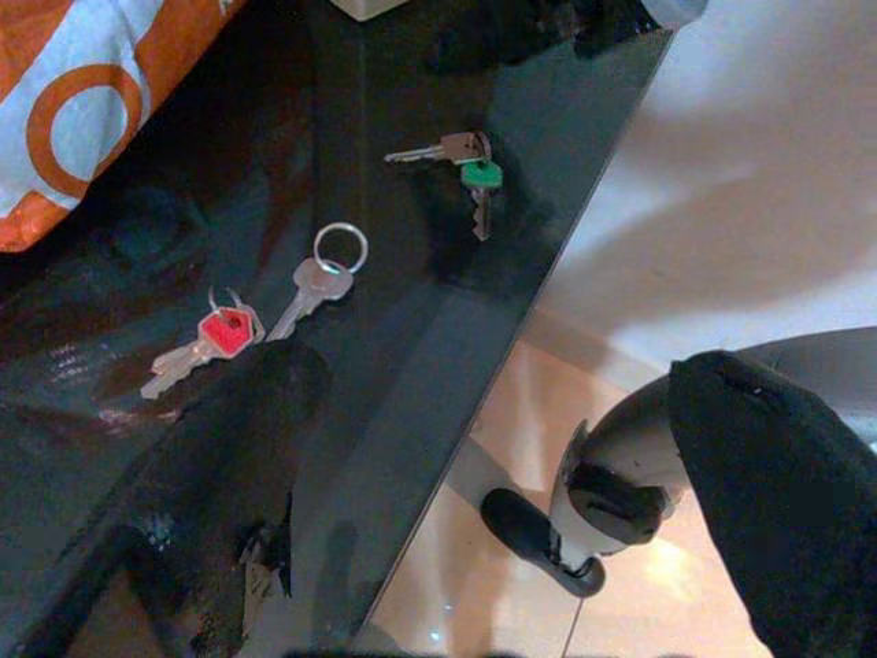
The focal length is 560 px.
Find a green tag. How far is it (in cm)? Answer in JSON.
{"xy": [483, 174], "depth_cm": 28.3}
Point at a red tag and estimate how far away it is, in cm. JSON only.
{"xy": [226, 328], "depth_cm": 22.7}
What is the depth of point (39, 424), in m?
0.207
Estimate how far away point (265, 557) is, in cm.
7.5
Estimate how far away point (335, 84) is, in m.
0.298
